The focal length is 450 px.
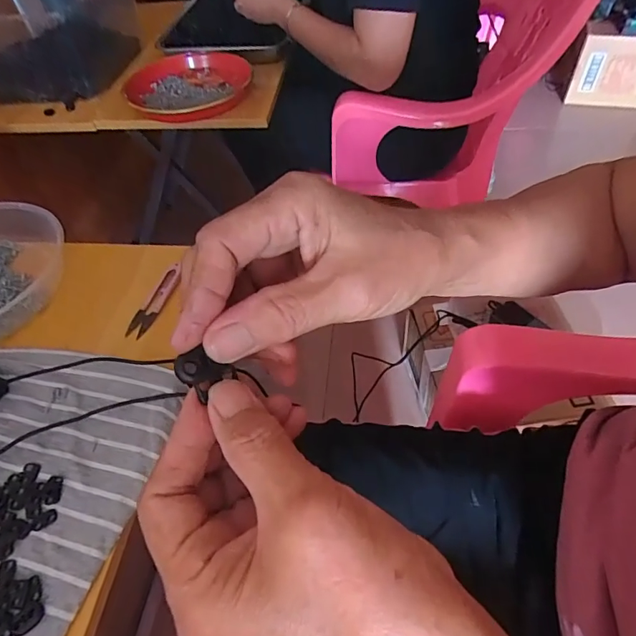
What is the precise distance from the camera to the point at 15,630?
0.308m

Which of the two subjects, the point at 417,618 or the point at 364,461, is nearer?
the point at 417,618

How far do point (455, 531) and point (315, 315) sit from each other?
11.07 inches

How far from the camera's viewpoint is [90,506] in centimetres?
35.8

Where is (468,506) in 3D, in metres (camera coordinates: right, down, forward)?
(0.125, 0.156, 0.375)

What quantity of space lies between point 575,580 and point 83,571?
34.0 cm

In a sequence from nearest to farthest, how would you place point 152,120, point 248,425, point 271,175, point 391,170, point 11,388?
point 248,425
point 11,388
point 152,120
point 391,170
point 271,175

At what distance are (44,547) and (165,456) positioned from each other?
10.47 inches

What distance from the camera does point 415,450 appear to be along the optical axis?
0.406 m

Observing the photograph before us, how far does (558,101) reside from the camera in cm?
164.3

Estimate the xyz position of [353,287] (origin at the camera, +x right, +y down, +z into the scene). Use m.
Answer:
(0.014, -0.012, 0.180)

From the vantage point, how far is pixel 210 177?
102.9cm

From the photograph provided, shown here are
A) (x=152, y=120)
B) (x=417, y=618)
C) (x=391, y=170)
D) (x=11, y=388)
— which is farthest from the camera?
(x=391, y=170)

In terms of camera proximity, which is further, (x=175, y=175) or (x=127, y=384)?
(x=175, y=175)

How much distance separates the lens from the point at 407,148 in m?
0.812

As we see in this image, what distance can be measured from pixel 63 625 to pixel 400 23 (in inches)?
30.23

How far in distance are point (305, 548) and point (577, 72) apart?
193.7cm

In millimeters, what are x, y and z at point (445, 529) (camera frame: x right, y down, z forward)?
(105, 173, 370)

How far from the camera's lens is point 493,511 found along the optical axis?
0.372m

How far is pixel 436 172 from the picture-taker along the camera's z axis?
89.1 centimetres

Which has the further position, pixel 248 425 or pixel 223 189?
pixel 223 189

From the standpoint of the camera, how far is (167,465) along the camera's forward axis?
0.530ft

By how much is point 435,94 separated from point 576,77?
0.528m
